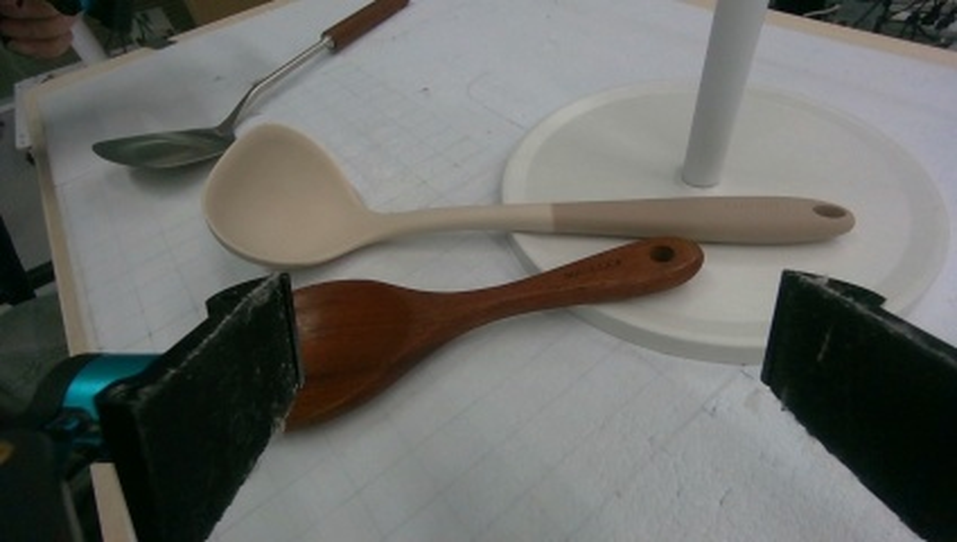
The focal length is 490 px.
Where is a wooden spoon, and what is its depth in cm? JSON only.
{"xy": [373, 324], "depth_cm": 20.8}
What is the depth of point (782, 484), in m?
0.164
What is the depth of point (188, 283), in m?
0.265
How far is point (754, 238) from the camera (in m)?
0.215
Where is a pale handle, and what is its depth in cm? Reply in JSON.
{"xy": [745, 220], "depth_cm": 21.4}
